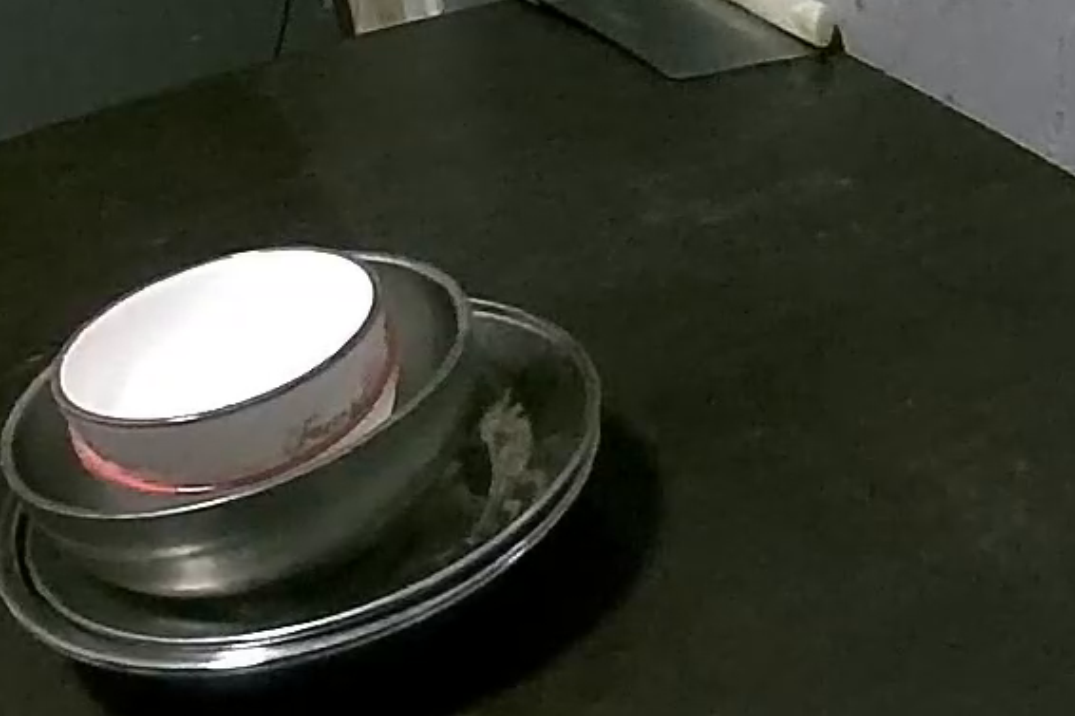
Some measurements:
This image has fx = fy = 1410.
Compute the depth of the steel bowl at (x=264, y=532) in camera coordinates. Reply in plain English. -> Relative to the camera, the steel bowl at (x=264, y=532) sits at a depth of 0.318 metres.
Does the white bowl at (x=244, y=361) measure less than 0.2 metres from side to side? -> Yes.
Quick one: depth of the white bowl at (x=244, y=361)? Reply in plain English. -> From where the picture was taken, the white bowl at (x=244, y=361) is about 0.327 metres away.
